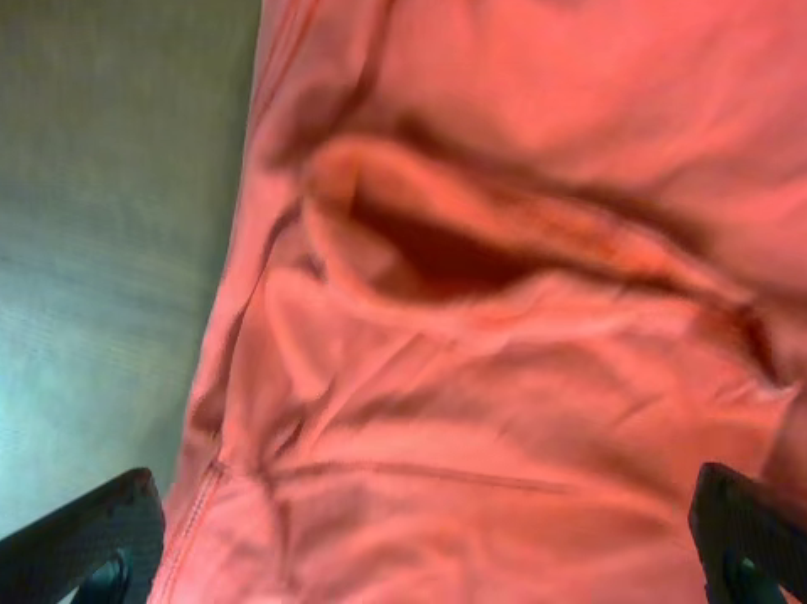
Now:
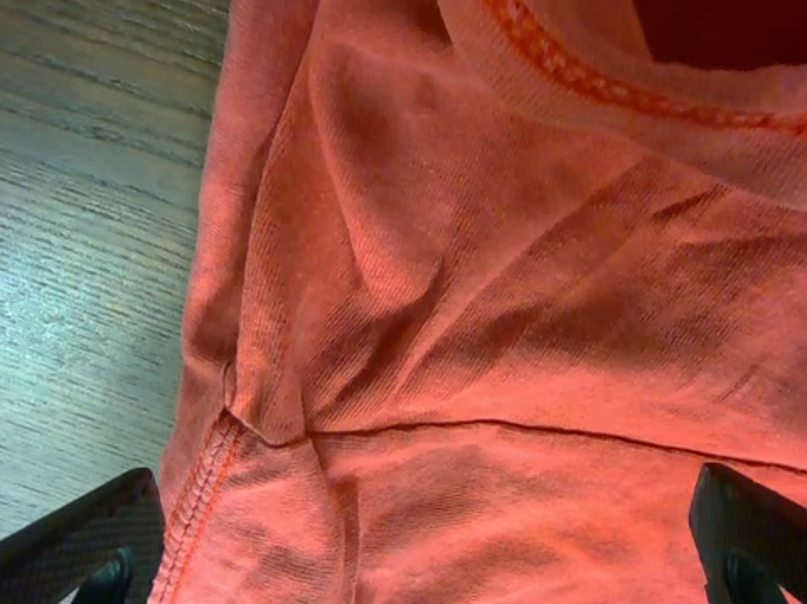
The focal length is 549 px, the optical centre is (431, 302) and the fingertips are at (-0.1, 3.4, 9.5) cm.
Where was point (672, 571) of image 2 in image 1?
[493, 561]
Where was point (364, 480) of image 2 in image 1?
[294, 503]
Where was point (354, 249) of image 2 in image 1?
[288, 369]
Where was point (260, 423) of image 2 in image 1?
[234, 465]
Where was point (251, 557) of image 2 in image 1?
[225, 549]
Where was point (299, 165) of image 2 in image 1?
[257, 328]
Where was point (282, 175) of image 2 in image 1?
[250, 333]
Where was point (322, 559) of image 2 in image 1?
[268, 547]
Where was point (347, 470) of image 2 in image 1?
[285, 492]
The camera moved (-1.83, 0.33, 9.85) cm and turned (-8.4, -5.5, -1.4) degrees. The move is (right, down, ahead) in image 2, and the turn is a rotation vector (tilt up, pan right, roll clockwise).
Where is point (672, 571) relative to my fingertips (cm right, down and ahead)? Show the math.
Match in image 1: (493, 561)
Lens distortion: small
With the camera's turn undone = (493, 561) rotated by (8.4, 5.5, 1.4) degrees = (537, 473)
Disparity in x = 537 - 672 = -135 px
Pixels from centre = 537 - 431 = 106 px
Depth = (focal length * move right - pixels from centre * move ahead) / disparity = (549 * (-1.83) - 106 * 9.85) / (-135) = (-1004.67 - 1044.1) / (-135) = -2048.77 / (-135) = 15.2 cm
Right of the camera = (x - centre x) * depth / focal length = (672 - 431) * 15.2 / 549 = 6.7 cm
Down from the camera = (y - centre y) * depth / focal length = (571 - 302) * 15.2 / 549 = 7.4 cm
Offset = (right, down, depth) - fingertips = (6.7, 7.4, 15.2) - (-0.1, 3.4, 9.5) = (6.8, 4.0, 5.7) cm
Between the fingers? no
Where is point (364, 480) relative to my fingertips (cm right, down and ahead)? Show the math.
Match in image 1: (294, 503)
Lens distortion: small
With the camera's turn undone = (294, 503) rotated by (8.4, 5.5, 1.4) degrees = (350, 410)
Disparity in y = 410 - 480 = -70 px
Pixels from centre = 410 - 302 = 108 px
Depth = (focal length * move down - pixels from centre * move ahead) / disparity = (549 * 0.33 - 108 * 9.85) / (-70) = (181.17 - 1063.8) / (-70) = -882.63 / (-70) = 12.6 cm
Right of the camera = (x - centre x) * depth / focal length = (364 - 431) * 12.6 / 549 = -1.5 cm
Down from the camera = (y - centre y) * depth / focal length = (480 - 302) * 12.6 / 549 = 4.1 cm
Offset = (right, down, depth) - fingertips = (-1.5, 4.1, 12.6) - (-0.1, 3.4, 9.5) = (-1.4, 0.7, 3.1) cm
Between the fingers? no
